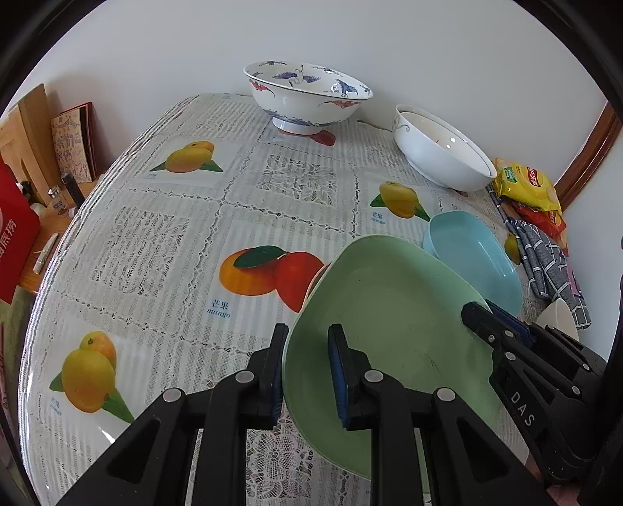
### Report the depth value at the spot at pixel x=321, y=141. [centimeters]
30.2 centimeters

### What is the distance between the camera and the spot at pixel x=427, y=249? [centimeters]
20.3 centimeters

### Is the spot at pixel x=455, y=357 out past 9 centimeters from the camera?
yep

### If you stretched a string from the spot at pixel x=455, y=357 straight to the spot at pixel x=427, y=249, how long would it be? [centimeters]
10.3 centimeters

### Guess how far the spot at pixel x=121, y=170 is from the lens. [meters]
0.203 meters

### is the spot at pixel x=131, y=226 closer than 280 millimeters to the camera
yep

